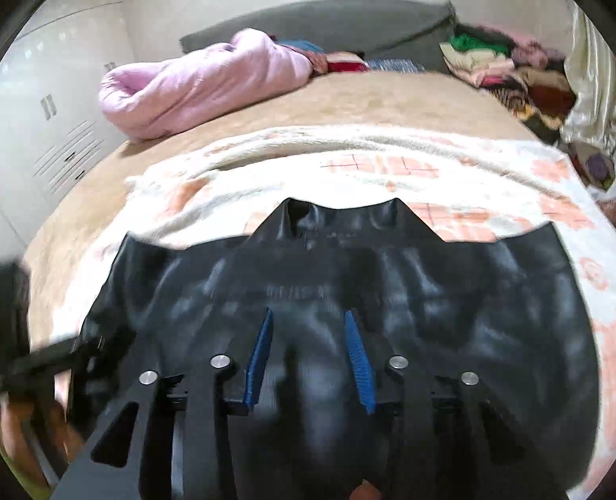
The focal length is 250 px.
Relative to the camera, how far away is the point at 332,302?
16.3cm

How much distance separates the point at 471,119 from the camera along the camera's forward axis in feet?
1.62

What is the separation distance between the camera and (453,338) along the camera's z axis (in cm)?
12.5

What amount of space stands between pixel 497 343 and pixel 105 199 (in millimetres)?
803

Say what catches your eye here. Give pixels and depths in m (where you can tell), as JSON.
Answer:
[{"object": "pink quilt", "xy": [200, 92], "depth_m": 0.654}, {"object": "garment", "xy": [450, 295], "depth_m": 0.144}, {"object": "grey headboard", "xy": [319, 28]}]

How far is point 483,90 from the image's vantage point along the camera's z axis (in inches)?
33.87

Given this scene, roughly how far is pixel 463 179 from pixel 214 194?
14.86 inches

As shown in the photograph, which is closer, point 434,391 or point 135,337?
point 434,391

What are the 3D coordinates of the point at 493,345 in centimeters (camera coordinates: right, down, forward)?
(12.0, 6.1, 11.5)

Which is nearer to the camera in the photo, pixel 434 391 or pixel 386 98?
pixel 434 391

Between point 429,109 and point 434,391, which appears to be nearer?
point 434,391

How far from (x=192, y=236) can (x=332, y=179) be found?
0.676ft

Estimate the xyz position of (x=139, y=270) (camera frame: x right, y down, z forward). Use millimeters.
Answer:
(-162, 19, 193)

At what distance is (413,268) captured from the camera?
0.547 ft

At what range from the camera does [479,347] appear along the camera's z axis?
0.384 feet

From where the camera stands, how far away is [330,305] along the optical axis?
0.16m

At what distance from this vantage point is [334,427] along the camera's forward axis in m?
0.11

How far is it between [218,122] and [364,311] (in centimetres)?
80.3
